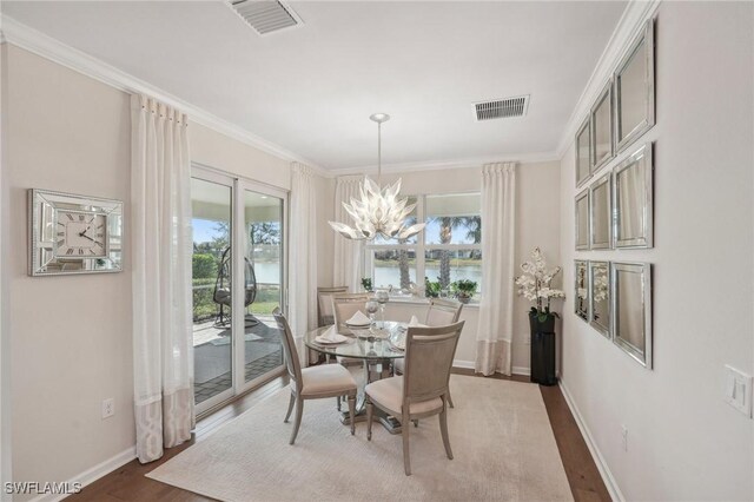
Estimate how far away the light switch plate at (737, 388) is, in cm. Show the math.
Endpoints: (725, 364), (751, 418)
Physical size: about 17.6 cm
Size in pixels = sqrt((751 - 725)^2 + (418 - 364)^2) = 60 px
Focal length: about 350 px
Distance = focal length * physical size / size in pixels = 350 * 17.6 / 60 = 102.7 cm
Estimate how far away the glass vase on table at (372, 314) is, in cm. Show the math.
Endpoints: (372, 298), (372, 333)
Physical size: about 33.6 cm
Size in pixels = 333 - 298 = 35 px
Distance = focal length * physical size / size in pixels = 350 * 33.6 / 35 = 336.0 cm
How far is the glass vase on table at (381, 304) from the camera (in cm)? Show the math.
Endpoints: (381, 289), (382, 329)
Physical size: about 38.5 cm
Size in pixels = sqrt((382 - 381)^2 + (329 - 289)^2) = 40 px
Distance = focal length * physical size / size in pixels = 350 * 38.5 / 40 = 336.9 cm
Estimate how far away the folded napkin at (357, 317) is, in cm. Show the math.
Endpoints: (345, 322), (370, 321)
Physical size: about 24.5 cm
Size in pixels = sqrt((370 - 345)^2 + (322 - 321)^2) = 25 px
Distance = focal length * physical size / size in pixels = 350 * 24.5 / 25 = 343.0 cm
